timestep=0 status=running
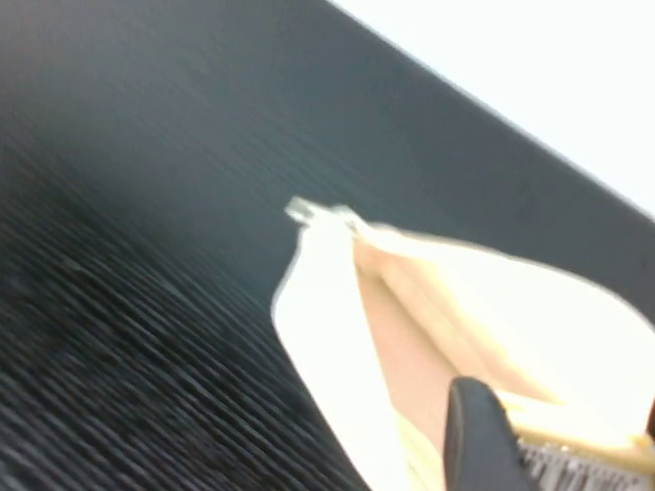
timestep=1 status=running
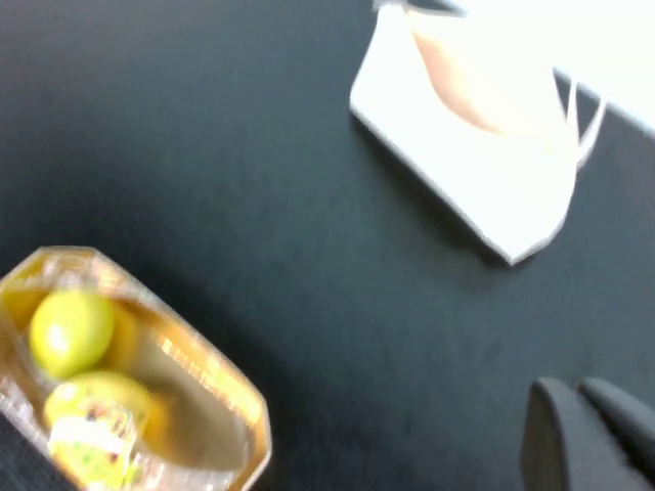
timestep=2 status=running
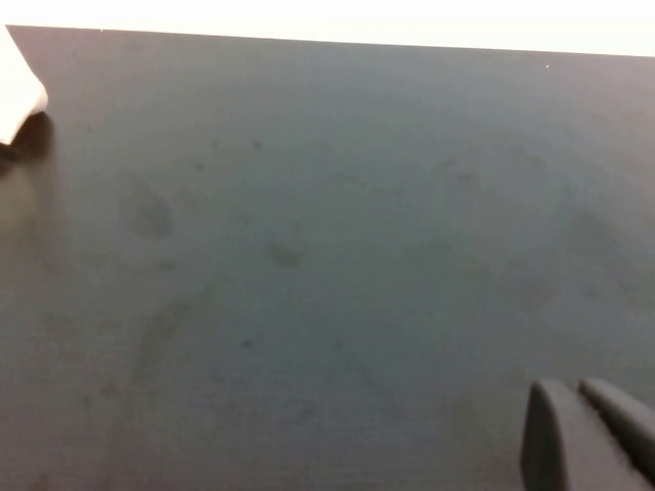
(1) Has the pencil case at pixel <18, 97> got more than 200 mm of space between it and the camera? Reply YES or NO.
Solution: YES
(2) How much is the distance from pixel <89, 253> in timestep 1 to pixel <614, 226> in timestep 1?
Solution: roughly 408 mm
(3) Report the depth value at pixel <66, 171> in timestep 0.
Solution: Somewhere near 316 mm.
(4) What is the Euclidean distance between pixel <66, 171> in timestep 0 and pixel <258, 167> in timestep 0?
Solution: Approximately 97 mm.
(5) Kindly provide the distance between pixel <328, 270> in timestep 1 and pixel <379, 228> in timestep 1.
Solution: I get 56 mm.
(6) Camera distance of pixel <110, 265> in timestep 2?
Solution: 335 mm, roughly.
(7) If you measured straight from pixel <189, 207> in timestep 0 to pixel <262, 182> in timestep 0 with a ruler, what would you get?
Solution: About 40 mm apart.
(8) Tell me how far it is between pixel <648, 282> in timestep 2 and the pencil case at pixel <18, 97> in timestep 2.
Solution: About 404 mm apart.
